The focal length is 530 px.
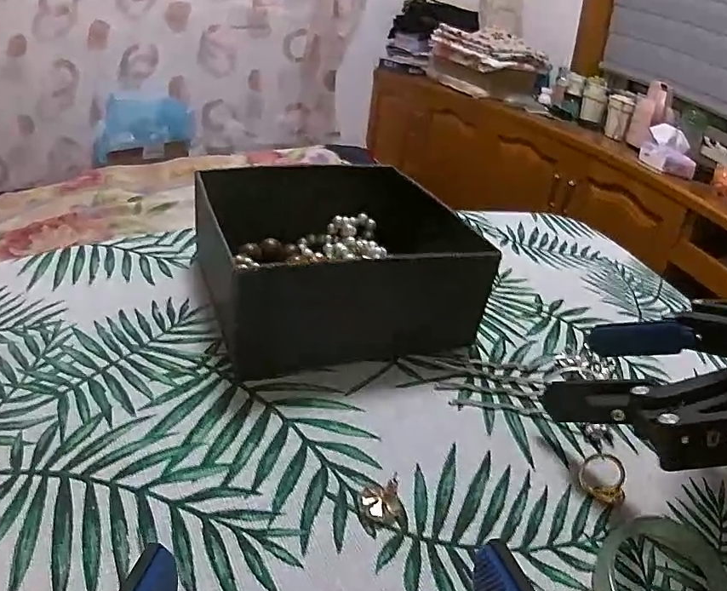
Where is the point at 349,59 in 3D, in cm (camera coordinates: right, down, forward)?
(-4.5, -104.8, 214.0)

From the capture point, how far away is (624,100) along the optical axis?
1485mm

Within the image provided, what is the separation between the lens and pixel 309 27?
1.948 metres

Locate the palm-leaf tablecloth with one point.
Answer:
(124,484)

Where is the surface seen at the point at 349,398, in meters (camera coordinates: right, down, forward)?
(-0.006, 0.045, 0.227)

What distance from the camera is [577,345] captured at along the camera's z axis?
0.978 ft

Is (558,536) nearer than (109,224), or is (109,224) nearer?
(558,536)

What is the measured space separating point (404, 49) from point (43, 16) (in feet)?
4.667

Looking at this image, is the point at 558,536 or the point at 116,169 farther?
the point at 116,169

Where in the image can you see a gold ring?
(603, 478)

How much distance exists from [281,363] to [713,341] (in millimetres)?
214

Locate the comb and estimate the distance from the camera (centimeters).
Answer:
[499,391], 24.7 centimeters

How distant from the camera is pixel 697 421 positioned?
0.150 meters

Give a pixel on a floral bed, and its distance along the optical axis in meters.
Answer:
[56, 203], 1.100 meters

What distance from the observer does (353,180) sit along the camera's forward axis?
332mm

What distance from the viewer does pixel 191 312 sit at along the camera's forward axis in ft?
0.875

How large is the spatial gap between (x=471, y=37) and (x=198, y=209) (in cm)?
174.5

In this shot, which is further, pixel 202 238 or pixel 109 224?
pixel 109 224

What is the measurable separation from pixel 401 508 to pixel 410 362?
0.088 meters

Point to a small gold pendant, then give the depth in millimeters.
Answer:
(381,503), 177 millimeters

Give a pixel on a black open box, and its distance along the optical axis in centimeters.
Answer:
(346, 297), 22.2 centimeters

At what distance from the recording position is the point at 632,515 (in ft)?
0.625

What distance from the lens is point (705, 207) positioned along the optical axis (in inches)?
41.79
